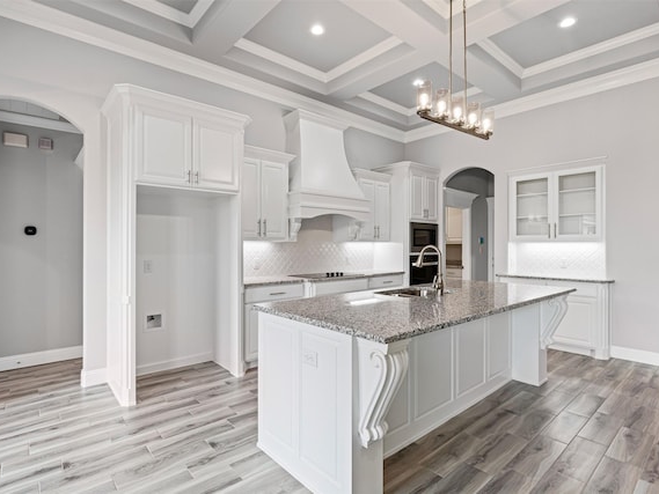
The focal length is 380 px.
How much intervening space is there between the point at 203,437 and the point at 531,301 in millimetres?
2405

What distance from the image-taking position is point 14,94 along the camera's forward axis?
302 cm

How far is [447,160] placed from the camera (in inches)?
236

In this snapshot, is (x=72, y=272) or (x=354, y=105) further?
(x=354, y=105)

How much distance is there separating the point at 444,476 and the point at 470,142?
4785 millimetres

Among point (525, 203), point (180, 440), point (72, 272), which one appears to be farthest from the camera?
point (525, 203)

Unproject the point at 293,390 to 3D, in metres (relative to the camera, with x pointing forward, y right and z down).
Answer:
(2.13, -0.21, 0.81)

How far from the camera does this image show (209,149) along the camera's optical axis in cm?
350

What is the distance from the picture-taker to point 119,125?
311 centimetres

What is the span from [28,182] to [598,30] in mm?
6097

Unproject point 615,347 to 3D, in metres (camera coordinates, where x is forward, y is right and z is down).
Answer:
(4.46, 3.29, 1.16)

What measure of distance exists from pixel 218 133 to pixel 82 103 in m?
1.20

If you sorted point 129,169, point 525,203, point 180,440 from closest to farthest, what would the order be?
point 180,440 < point 129,169 < point 525,203

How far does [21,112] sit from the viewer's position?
388cm

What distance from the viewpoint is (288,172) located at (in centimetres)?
460

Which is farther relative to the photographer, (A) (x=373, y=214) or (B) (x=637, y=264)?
(A) (x=373, y=214)

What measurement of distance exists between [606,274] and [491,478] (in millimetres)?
3504

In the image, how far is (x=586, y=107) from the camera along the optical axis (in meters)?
4.67

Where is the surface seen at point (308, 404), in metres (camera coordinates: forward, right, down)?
(2.04, -0.11, 0.85)

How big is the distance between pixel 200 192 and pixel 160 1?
5.53 ft

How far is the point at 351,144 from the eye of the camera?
578 centimetres

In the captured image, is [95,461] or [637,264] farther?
[637,264]

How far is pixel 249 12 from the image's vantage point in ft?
10.3
